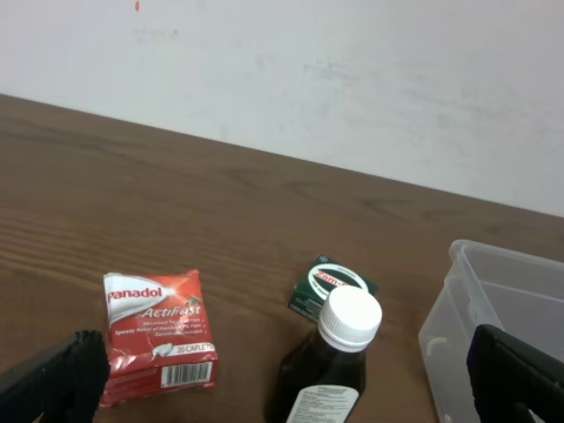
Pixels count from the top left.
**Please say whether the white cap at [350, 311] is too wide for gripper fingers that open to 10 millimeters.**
yes

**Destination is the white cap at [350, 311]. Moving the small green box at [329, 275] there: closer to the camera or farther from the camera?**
closer

